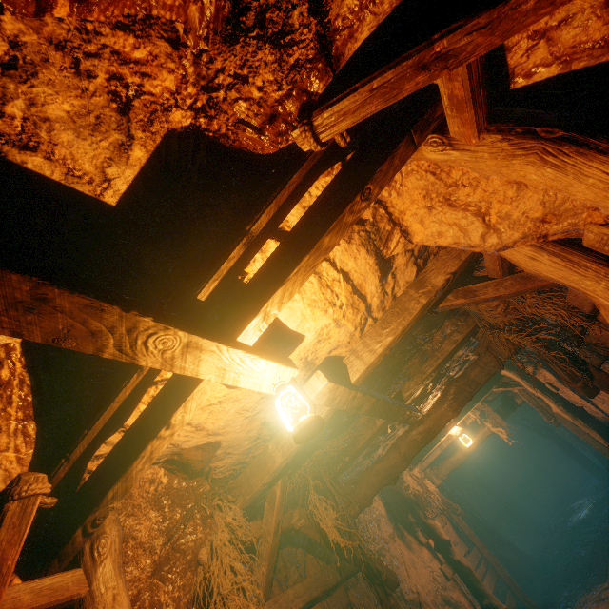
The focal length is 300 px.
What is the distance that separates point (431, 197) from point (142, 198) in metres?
2.14

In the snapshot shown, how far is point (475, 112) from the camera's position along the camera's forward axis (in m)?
1.62

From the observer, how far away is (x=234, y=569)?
303 cm

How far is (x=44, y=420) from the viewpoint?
1893mm

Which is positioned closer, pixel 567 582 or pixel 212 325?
pixel 212 325

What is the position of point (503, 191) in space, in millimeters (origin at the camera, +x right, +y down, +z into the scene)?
(1463, -827, 2234)

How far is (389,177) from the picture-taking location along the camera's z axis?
188cm

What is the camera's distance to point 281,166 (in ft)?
5.79

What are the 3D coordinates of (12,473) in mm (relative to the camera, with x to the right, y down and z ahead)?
(-1762, 1021, 1840)

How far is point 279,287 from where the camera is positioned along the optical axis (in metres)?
1.90

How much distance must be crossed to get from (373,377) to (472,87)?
3.71m

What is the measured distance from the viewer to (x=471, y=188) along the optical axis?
2.35 metres

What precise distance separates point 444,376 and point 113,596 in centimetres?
562

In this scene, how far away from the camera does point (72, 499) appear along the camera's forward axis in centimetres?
229

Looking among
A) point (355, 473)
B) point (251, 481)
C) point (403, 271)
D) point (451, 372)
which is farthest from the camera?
point (355, 473)

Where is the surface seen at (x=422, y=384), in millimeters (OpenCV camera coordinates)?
(1839, 1248, 4727)

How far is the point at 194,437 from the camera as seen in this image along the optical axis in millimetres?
2939

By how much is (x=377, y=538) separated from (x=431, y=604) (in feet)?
4.35

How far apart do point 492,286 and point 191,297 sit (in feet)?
9.94

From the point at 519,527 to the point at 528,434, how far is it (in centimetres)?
580

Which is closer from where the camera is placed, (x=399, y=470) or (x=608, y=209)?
(x=608, y=209)

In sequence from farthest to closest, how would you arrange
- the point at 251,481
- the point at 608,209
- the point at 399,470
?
the point at 399,470, the point at 251,481, the point at 608,209

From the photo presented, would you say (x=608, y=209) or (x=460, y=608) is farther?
(x=460, y=608)
